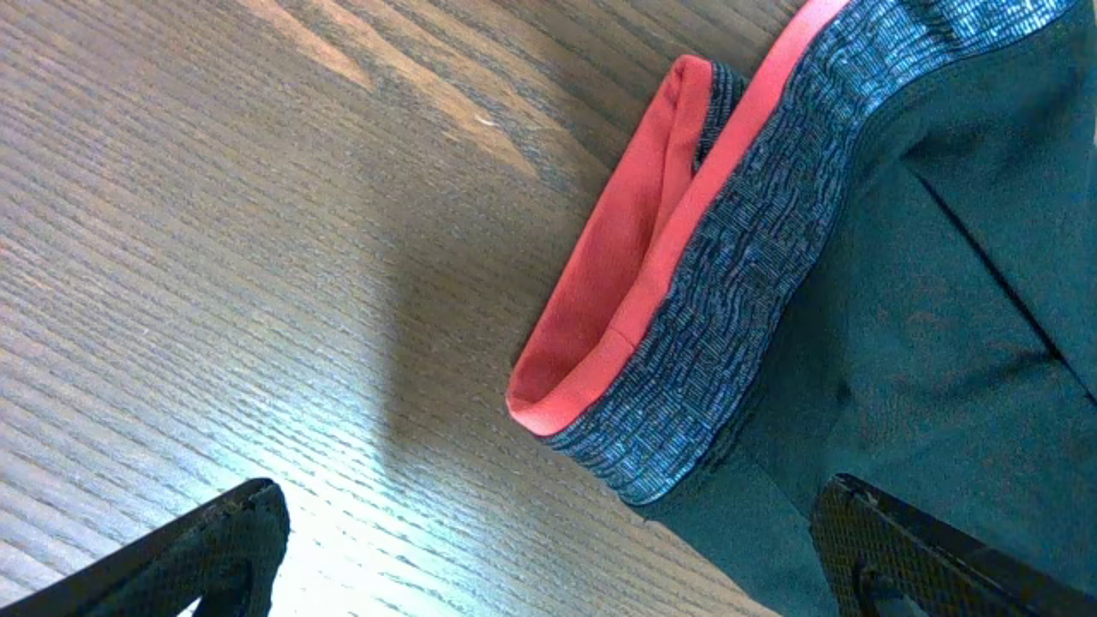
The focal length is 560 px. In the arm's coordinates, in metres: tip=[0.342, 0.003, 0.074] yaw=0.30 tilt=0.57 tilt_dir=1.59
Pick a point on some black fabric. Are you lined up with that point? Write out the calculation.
Black fabric: pixel (923, 386)
Spot straight below the gripper: (502, 438)
Error right in the picture ≈ 0.147 m
Error up in the picture ≈ 0.016 m
Picture right, in the arm's axes = (cos(yaw), sin(yaw)) = (cos(0.30), sin(0.30)) = (0.955, 0.296)
Picture up, in the arm's axes = (-sin(yaw), cos(yaw)) = (-0.296, 0.955)
Move = error right * picture right + error up * picture up = 0.147 * (0.955, 0.296) + 0.016 * (-0.296, 0.955) = (0.136, 0.059) m
Goal = tip + move = (0.342, 0.003) + (0.136, 0.059) = (0.478, 0.062) m
Distance to move = sqrt(0.136^2 + 0.059^2) = 0.148 m
Lined up (within 0.02 m)? 0.148 >= 0.02, so no
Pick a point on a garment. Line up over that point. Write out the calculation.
Garment: pixel (816, 323)
Spot straight below the gripper: (502, 438)
Error right in the picture ≈ 0.106 m
Error up in the picture ≈ 0.038 m
Picture right, in the arm's axes = (cos(yaw), sin(yaw)) = (cos(0.30), sin(0.30)) = (0.955, 0.296)
Picture up, in the arm's axes = (-sin(yaw), cos(yaw)) = (-0.296, 0.955)
Move = error right * picture right + error up * picture up = 0.106 * (0.955, 0.296) + 0.038 * (-0.296, 0.955) = (0.090, 0.068) m
Goal = tip + move = (0.342, 0.003) + (0.090, 0.068) = (0.432, 0.071) m
Distance to move = sqrt(0.090^2 + 0.068^2) = 0.113 m
Already lined up (within 0.02 m)? 0.113 >= 0.02, so no
